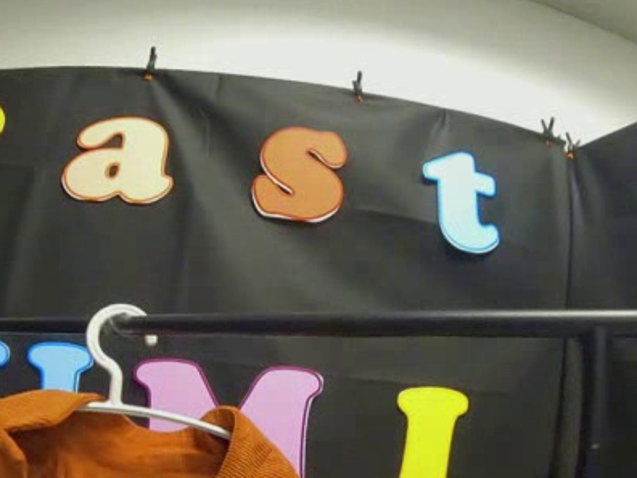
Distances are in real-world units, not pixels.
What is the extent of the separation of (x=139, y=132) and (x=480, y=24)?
1.752 m

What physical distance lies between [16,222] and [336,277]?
2.143 ft

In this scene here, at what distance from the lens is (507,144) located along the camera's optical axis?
1332 millimetres

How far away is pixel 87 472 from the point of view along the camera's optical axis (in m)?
0.354

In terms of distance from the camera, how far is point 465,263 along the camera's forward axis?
1.119m

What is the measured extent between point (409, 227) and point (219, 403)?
584 millimetres

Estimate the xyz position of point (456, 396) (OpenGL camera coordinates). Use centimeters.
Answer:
(28.5, -35.0, -96.5)

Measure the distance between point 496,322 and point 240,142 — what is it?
0.903 meters

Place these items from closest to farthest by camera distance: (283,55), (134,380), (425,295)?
(134,380) → (425,295) → (283,55)

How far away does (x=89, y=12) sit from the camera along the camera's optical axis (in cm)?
158.7

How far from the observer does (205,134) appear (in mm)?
1088

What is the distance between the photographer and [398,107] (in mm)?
1284

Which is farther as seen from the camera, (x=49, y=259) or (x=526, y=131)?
(x=526, y=131)

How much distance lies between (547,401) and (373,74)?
40.80 inches

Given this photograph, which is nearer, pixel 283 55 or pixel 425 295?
pixel 425 295

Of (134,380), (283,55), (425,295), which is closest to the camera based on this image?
(134,380)

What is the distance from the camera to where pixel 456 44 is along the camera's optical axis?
197.0 centimetres

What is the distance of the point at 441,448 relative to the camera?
909 millimetres

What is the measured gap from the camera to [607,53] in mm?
2352

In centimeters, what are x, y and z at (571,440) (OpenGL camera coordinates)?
(57.0, -46.2, -94.1)

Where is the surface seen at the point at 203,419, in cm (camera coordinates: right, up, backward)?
(-10.3, -18.1, -42.3)

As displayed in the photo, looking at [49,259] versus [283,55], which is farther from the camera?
[283,55]

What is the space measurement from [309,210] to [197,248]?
25.3 cm
